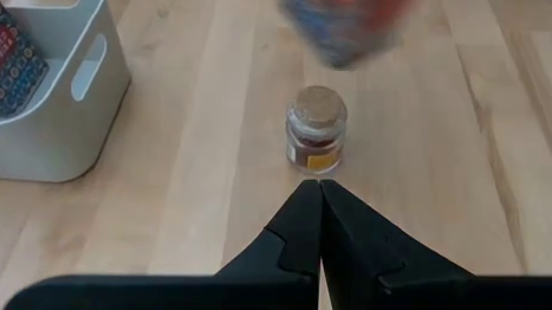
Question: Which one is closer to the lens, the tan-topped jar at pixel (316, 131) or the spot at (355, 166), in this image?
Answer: The tan-topped jar at pixel (316, 131)

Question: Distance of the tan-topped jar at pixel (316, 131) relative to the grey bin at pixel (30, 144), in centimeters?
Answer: ~17.5 cm

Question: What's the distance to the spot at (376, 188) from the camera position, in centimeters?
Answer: ~27.1 cm

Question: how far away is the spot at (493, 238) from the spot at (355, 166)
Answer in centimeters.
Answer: ~10.1 cm

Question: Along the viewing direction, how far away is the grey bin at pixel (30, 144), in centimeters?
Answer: ~23.2 cm

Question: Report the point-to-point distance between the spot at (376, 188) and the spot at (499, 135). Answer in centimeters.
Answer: ~11.1 cm

